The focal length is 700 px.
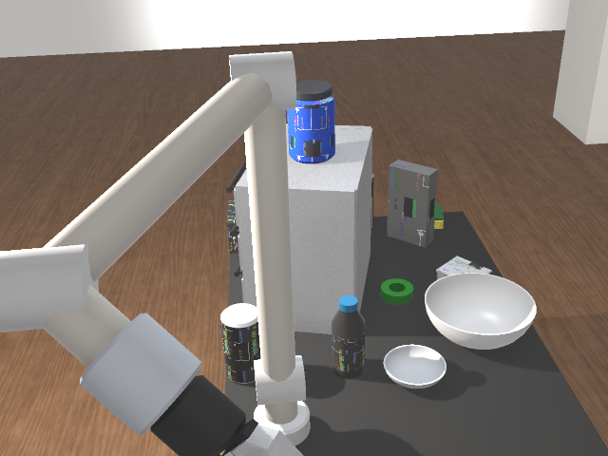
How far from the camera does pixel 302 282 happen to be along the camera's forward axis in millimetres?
1227

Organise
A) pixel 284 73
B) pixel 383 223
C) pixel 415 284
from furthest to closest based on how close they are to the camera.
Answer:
pixel 383 223 → pixel 415 284 → pixel 284 73

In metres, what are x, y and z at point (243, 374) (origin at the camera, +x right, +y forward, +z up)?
(-0.099, 1.145, -0.241)

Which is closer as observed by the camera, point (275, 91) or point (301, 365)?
point (275, 91)

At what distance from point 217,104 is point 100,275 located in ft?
0.73

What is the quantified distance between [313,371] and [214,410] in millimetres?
663

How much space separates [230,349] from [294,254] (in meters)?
0.20

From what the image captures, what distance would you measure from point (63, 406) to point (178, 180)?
1.62 m

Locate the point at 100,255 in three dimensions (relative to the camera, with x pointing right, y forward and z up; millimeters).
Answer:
(-167, 571, -22)

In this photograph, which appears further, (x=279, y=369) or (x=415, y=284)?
(x=415, y=284)

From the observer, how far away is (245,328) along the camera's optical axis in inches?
43.39

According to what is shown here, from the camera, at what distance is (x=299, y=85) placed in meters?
1.20

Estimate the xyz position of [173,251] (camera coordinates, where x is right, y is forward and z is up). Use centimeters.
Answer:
(-52.7, 281.4, -9.4)

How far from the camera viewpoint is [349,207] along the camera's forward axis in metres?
1.14

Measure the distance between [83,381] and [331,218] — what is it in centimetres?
67.1

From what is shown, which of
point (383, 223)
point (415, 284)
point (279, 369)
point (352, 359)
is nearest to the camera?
point (279, 369)

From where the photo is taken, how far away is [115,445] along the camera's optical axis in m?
1.90

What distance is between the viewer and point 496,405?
1098 mm

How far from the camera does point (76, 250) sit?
54.5 cm

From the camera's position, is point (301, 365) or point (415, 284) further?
point (415, 284)

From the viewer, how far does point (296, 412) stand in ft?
3.41

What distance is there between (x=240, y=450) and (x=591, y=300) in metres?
2.16

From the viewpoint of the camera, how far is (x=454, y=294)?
1.31 meters
